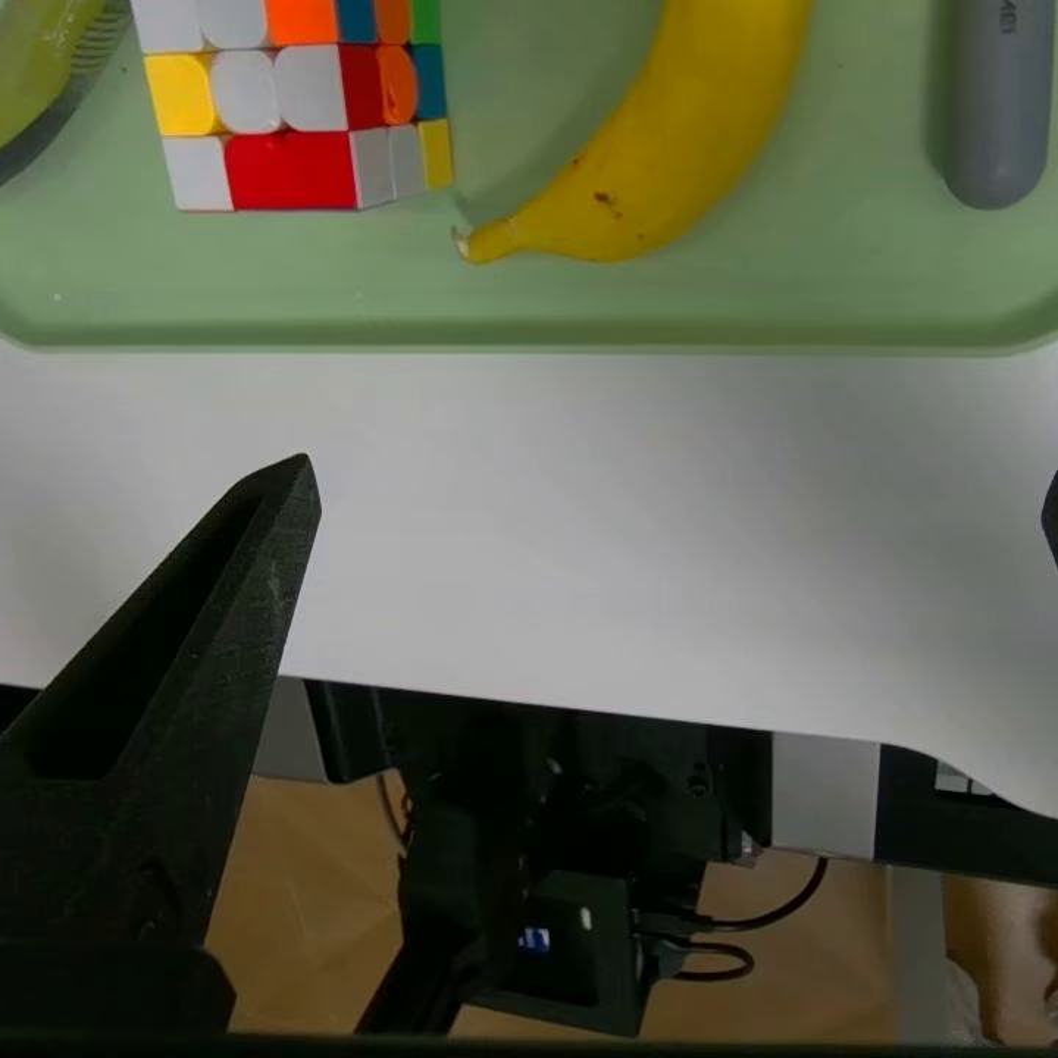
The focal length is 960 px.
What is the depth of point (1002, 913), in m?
1.205
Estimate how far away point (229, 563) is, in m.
0.097
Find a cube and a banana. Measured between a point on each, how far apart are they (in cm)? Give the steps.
Cube: at (297, 83), depth ≈ 22.3 cm
Banana: at (656, 171), depth ≈ 23.1 cm
Offset across the image ≈ 8.6 cm
Depth offset = 23.1 - 22.3 = 0.8 cm
Distance = √(offset across the image² + depth offset²) = √(8.6² + 0.8²) = 8.6 cm
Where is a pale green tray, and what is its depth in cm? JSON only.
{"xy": [839, 259], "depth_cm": 26.1}
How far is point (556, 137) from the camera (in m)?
0.268
